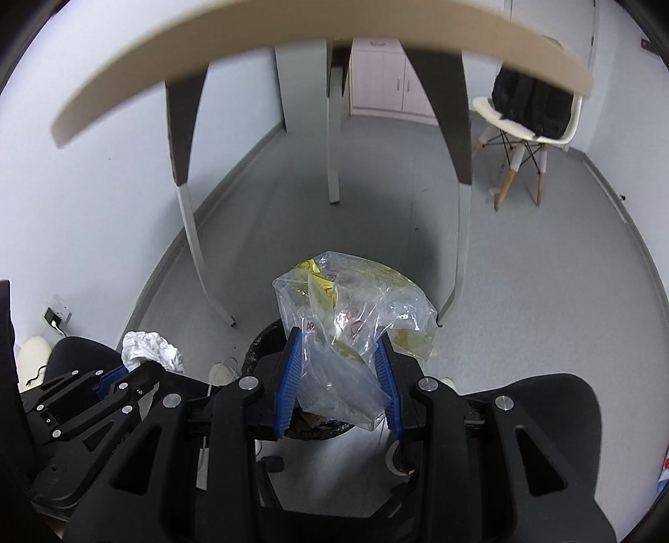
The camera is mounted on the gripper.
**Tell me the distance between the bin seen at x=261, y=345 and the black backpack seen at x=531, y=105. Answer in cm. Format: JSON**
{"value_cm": 124.5}

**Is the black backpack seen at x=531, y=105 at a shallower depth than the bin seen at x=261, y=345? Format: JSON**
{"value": false}

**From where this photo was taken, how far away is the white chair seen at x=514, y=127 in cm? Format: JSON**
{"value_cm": 74.4}

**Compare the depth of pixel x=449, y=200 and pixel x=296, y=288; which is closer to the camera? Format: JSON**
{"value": "pixel x=296, y=288"}

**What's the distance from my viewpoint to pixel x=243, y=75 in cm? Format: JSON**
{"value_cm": 100.5}

